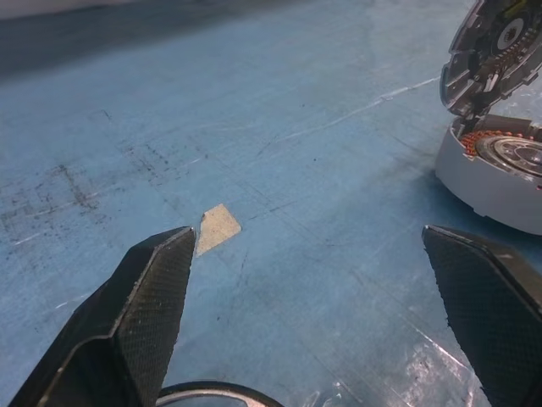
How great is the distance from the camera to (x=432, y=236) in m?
0.10

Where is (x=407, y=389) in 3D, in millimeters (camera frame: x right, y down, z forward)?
(51, 68, 124)

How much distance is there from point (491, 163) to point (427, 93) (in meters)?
0.15

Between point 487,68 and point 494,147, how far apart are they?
4.1 centimetres

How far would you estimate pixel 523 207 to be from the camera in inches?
6.09

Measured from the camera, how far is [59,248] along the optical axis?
0.577ft

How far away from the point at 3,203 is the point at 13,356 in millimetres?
109

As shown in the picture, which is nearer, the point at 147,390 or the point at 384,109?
the point at 147,390

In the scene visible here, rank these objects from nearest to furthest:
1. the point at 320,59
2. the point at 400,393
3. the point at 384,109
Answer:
the point at 400,393 < the point at 384,109 < the point at 320,59

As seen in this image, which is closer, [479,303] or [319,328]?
[479,303]

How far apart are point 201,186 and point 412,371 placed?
0.486 feet

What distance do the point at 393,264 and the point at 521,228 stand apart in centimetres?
6.3

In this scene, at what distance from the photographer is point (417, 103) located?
275 mm

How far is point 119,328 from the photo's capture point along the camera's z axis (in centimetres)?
5.9

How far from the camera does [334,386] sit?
4.96 inches

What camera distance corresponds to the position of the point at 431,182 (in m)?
0.21

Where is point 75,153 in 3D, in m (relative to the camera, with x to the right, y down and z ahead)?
(-0.140, -0.039, 0.236)

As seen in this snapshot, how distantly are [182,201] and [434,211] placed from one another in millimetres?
146

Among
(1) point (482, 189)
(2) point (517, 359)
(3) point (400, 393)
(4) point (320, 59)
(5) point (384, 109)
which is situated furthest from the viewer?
(4) point (320, 59)

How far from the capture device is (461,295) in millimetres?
82

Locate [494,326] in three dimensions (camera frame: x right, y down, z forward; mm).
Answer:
(47, 25, 70)

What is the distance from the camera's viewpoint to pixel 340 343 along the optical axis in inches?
5.40

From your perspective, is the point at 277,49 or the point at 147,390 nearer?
the point at 147,390
